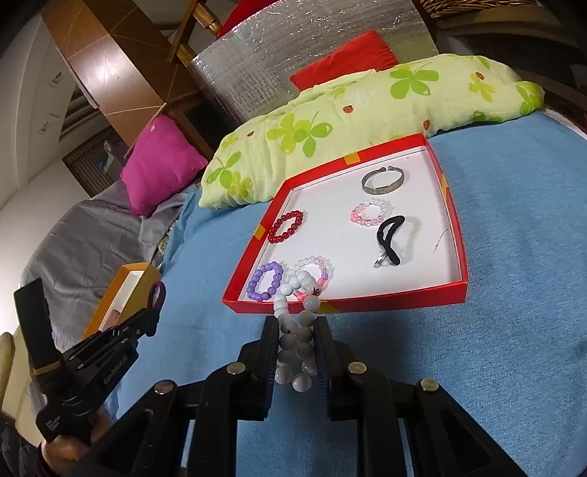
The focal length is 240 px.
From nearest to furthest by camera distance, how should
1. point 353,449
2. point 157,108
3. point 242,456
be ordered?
point 353,449 → point 242,456 → point 157,108

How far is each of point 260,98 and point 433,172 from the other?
3.107 ft

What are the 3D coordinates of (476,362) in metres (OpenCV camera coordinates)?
(0.128, 0.082, 0.110)

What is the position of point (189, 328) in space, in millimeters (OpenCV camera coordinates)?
(-164, 138, 327)

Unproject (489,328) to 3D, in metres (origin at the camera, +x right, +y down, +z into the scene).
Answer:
(0.144, 0.061, 0.120)

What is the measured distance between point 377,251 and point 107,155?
5111mm

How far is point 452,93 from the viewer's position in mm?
278

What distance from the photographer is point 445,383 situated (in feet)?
0.377

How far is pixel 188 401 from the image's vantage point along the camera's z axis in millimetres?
57

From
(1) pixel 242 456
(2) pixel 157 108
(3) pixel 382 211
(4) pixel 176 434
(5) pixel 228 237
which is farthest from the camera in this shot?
(2) pixel 157 108

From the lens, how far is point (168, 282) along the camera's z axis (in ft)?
1.670

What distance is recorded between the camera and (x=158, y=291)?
24.4cm

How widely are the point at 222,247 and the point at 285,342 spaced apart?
376 millimetres

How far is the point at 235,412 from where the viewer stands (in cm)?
5.8

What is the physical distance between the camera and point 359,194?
0.319 meters

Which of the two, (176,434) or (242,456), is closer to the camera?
(176,434)

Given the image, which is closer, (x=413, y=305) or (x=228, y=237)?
(x=413, y=305)

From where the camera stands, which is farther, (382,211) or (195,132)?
(195,132)

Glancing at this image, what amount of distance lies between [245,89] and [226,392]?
1.156 metres

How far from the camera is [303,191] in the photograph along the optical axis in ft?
1.395

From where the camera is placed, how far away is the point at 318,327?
10.5 centimetres

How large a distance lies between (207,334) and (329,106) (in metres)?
0.451

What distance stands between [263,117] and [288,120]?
7.09 inches
